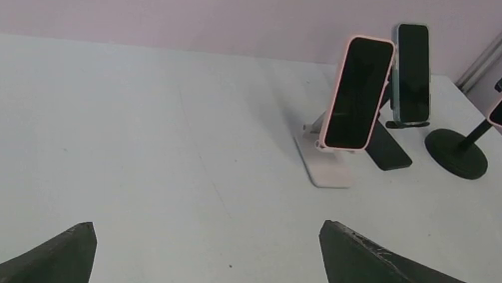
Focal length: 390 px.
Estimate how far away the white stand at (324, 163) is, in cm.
61.6
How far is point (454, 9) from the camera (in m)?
0.758
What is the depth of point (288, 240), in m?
0.481
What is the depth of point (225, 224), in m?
0.470
